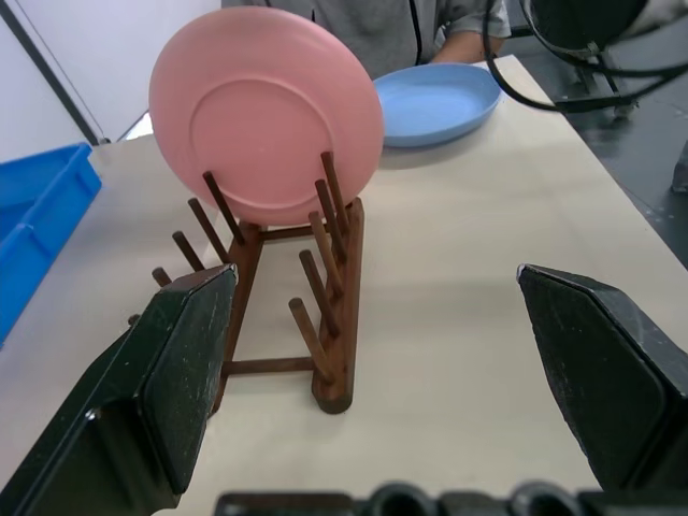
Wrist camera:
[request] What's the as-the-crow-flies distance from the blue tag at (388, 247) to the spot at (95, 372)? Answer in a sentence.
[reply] I can't spot any blue tag.
[request] Does the light blue plate fall at a range of less than 37 centimeters from the camera? True or false?
[reply] false
